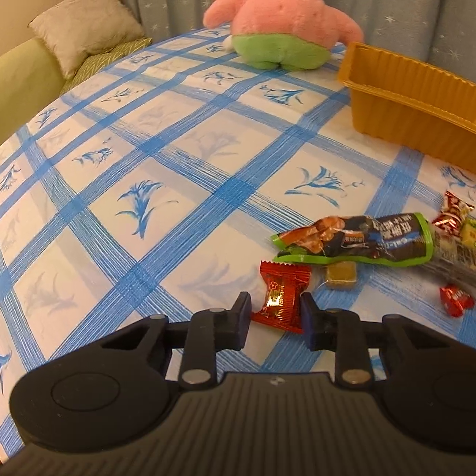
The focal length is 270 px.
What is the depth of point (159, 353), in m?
0.07
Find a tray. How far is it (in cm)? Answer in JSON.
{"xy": [430, 121], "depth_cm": 22.8}
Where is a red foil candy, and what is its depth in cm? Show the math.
Location: (282, 298)
Edge pixels: (276, 328), (286, 264)
Span in pixels = √((286 − 276)² + (328 − 264)²) = 65 px
Physical span ≈ 4.2 cm
Distance = focal length × physical span ÷ span in pixels = 270 × 4.2 ÷ 65 = 17.4 cm
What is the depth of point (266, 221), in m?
0.22
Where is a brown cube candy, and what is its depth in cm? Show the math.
Location: (341, 276)
Edge pixels: (324, 274), (357, 274)
Span in pixels = 357 − 324 = 33 px
Physical span ≈ 2.2 cm
Distance = focal length × physical span ÷ span in pixels = 270 × 2.2 ÷ 33 = 18.0 cm
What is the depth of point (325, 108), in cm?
31.6
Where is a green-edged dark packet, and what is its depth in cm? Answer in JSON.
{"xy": [357, 238], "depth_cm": 17.6}
